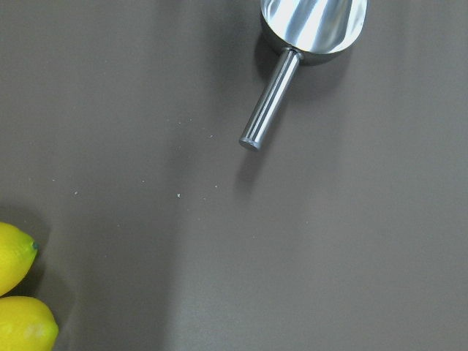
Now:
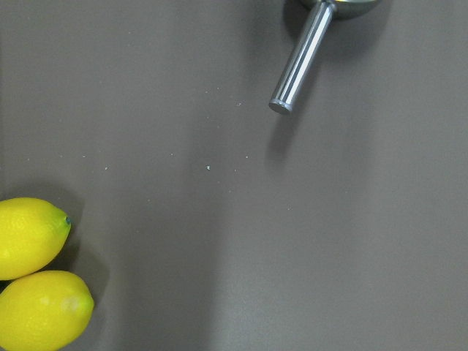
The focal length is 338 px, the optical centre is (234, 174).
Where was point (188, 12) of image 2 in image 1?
[164, 46]
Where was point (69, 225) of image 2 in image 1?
[35, 251]
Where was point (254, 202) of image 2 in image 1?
[222, 230]
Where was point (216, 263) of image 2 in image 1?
[183, 288]
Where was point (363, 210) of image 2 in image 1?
[322, 239]
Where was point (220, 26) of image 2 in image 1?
[195, 61]
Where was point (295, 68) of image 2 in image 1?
[264, 109]
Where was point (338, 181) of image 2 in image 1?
[299, 212]
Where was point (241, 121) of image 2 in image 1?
[212, 152]
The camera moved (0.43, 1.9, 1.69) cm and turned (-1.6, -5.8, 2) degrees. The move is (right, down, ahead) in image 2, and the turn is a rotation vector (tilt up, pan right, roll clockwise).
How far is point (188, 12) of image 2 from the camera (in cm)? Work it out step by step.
In image 1: (164, 46)
Lens distortion: small
Corrected for the turn = (164, 46) rotated by (1.6, 5.8, -2) degrees = (194, 39)
Parallax in y = 39 - 12 = 27 px
Pixels from centre = 39 - 174 = -135 px
Depth = (focal length * move down - pixels from centre * move ahead) / parallax = (338 * 1.9 - (-135) * 1.69) / 27 = (642.2 - (-228.15)) / 27 = 870.35 / 27 = 32.2 cm
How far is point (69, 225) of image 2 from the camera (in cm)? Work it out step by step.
In image 1: (35, 251)
Lens distortion: small
Corrected for the turn = (35, 251) rotated by (1.6, 5.8, -2) degrees = (82, 243)
Parallax in y = 243 - 225 = 18 px
Pixels from centre = 243 - 174 = 69 px
Depth = (focal length * move down - pixels from centre * move ahead) / parallax = (338 * 1.9 - 69 * 1.69) / 18 = (642.2 - 116.61) / 18 = 525.59 / 18 = 29.2 cm
